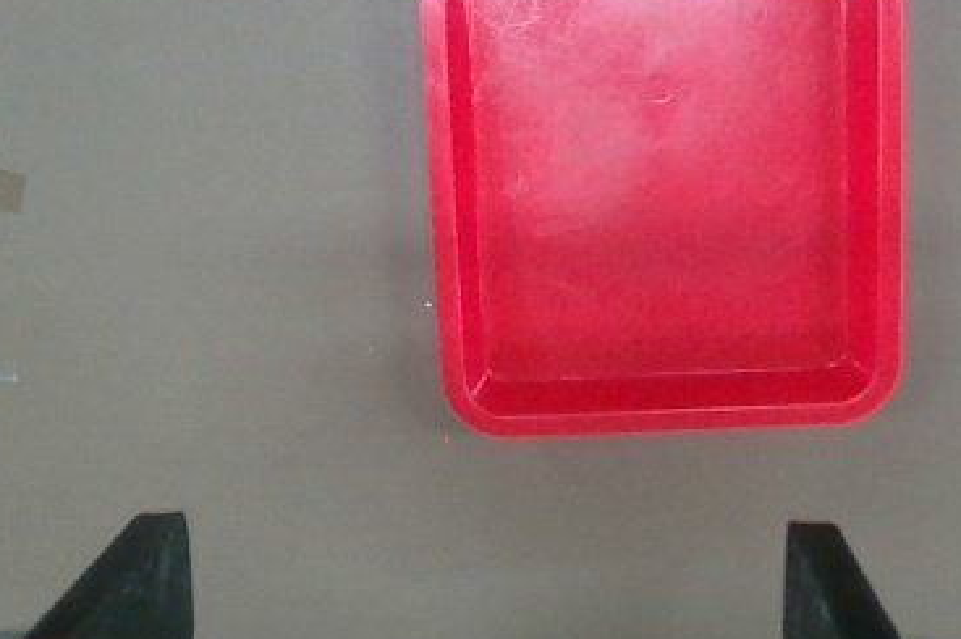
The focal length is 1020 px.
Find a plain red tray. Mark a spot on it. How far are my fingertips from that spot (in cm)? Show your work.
Where the fingertips would meet: at (497, 543), depth ≈ 16.4 cm
Plain red tray: at (666, 14), depth ≈ 58.2 cm
Forward = object depth - fingertip depth = 58.2 - 16.4 = 41.8 cm
Right of the fingertips ≈ 6.9 cm
Down from the fingertips ≈ -15.1 cm
Straight-line distance = √(forward² + right² + down²) = √(41.8² + 6.9² + (-15.1)²) = 45.0 cm
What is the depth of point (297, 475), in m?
0.620
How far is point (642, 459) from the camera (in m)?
0.619
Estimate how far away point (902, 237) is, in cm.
60.0
